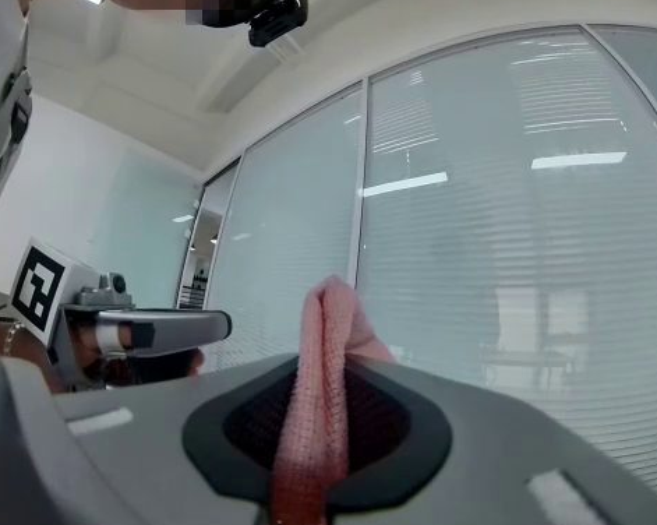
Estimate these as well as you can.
How far does the point at (285, 155) lie from the point of view of this shot (mm)? No need to be exact. Answer: 1170 millimetres
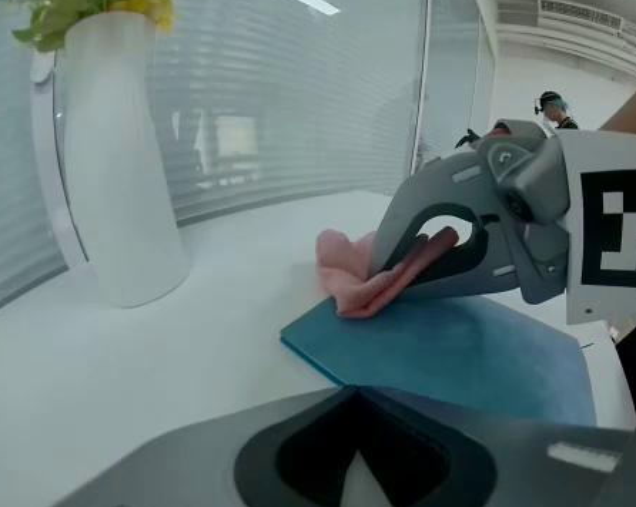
How far does the point at (345, 245) lie from the point of view of this shot (mm)? No need to be exact. Answer: 190 millimetres
